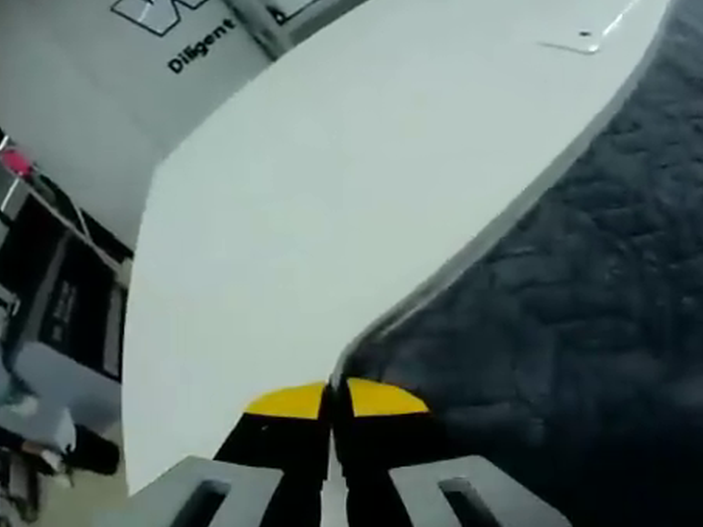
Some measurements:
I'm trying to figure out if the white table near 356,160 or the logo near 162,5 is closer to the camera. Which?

white table

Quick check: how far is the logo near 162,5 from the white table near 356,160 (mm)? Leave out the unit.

2578

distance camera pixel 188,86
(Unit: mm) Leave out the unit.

1959

